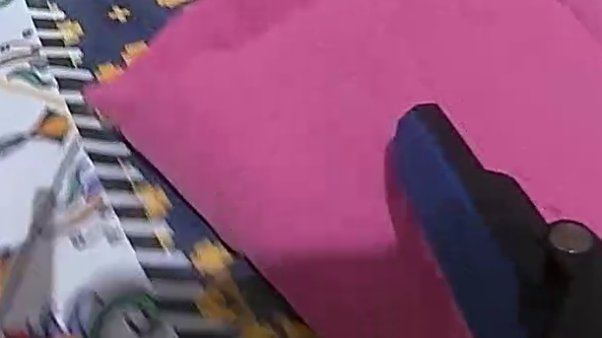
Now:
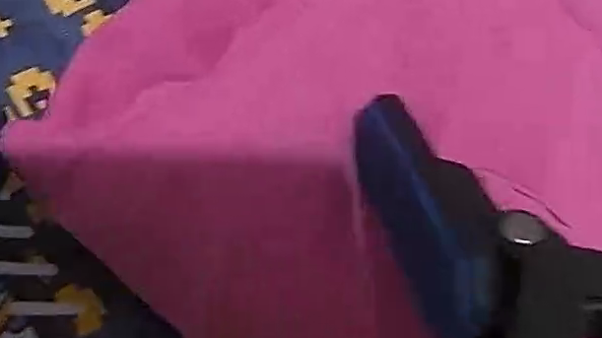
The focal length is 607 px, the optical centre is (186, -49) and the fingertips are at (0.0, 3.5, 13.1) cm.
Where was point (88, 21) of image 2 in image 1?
[184, 11]
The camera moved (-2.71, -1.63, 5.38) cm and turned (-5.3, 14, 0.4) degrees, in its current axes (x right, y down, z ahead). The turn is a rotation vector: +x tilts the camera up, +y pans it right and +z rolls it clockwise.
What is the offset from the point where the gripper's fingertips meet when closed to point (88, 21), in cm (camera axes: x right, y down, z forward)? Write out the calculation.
In image 1: (184, 11)
Lens distortion: small
Corrected for the turn = (184, 11) rotated by (5.3, -14, -0.4) degrees = (33, -44)
Disparity in y = -44 − 21 = -65 px
Pixels from centre = -44 − (-49) = 5 px
Depth = (focal length × move down − pixels from centre × move ahead) / disparity = (607 × (-1.63) − 5 × 5.38) / (-65) = (-989.41 − 26.9) / (-65) = -1016.31 / (-65) = 15.6 cm
Right of the camera = (x − centre x) × depth / focal length = (88 − 186) × 15.6 / 607 = -2.5 cm
Down from the camera = (y − centre y) × depth / focal length = (21 − (-49)) × 15.6 / 607 = 1.8 cm
Offset = (right, down, depth) − fingertips = (-2.5, 1.8, 15.6) − (0.0, 3.5, 13.1) = (-2.5, -1.7, 2.5) cm
Between the fingers? no
